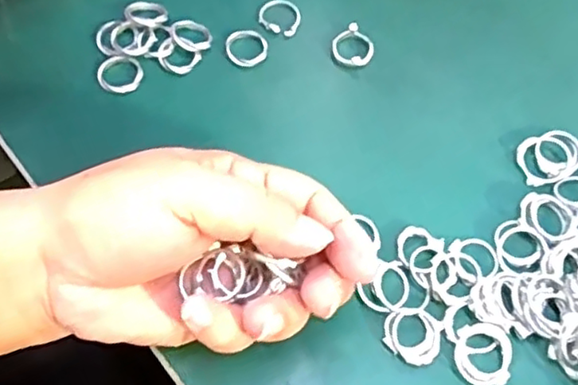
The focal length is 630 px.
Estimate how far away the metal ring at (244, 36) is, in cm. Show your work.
Opposite edges: (225, 48), (268, 48)
Physical span ~ 2.2 cm
Apparent span = 268 - 225 = 43 px
Distance from the camera = focal length * physical span / apparent span = 630 * 2.2 / 43 = 32.2 cm
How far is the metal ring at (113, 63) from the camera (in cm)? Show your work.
Opposite edges: (96, 74), (144, 74)
Physical span ~ 2.3 cm
Apparent span = 144 - 96 = 48 px
Distance from the camera = focal length * physical span / apparent span = 630 * 2.3 / 48 = 30.2 cm
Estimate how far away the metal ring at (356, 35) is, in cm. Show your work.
Opposite edges: (338, 33), (365, 66)
Physical span ~ 2.1 cm
Apparent span = sqrt((365 - 338)**2 + (66 - 33)**2) = 43 px
Distance from the camera = focal length * physical span / apparent span = 630 * 2.1 / 43 = 30.8 cm
